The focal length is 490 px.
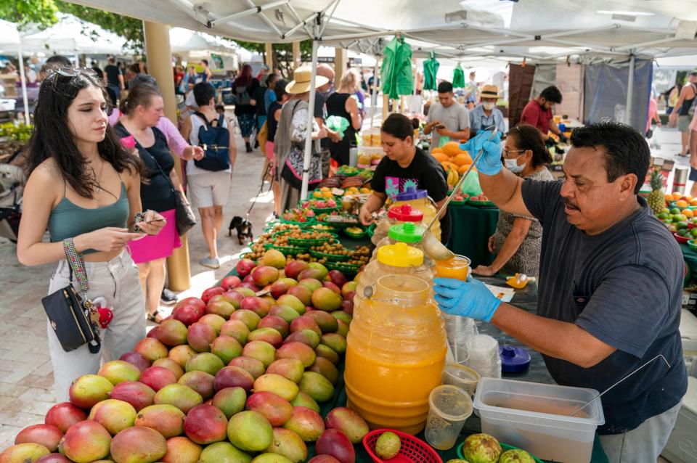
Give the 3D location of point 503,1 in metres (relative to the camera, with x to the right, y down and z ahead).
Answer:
(1.51, -2.25, 4.74)

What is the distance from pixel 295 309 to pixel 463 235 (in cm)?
330

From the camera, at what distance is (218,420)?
1547 mm

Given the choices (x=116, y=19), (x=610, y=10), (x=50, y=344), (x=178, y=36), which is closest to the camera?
(x=50, y=344)

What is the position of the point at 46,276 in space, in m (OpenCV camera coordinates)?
(-3.64, 0.55, 5.85)

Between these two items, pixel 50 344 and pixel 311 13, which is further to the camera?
pixel 311 13

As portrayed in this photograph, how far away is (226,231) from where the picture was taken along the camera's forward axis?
7.60 metres

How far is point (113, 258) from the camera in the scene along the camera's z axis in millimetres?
2615

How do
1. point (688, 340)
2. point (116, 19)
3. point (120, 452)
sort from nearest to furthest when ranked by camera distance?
point (120, 452), point (688, 340), point (116, 19)

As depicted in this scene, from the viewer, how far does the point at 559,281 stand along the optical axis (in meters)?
2.19

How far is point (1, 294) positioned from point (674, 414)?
6.16m

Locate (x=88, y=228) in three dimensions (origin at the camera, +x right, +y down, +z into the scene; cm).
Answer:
(-133, -1, 249)

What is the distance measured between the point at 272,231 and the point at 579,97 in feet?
37.3

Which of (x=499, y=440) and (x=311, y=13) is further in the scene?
(x=311, y=13)

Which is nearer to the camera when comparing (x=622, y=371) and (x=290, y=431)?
(x=290, y=431)

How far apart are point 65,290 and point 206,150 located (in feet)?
11.6

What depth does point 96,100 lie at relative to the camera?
243cm

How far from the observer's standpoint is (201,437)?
4.97 feet

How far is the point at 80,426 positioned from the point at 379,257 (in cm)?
110

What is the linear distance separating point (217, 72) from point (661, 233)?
127 feet

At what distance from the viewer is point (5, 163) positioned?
602cm

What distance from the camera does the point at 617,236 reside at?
185cm

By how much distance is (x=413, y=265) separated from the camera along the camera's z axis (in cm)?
175
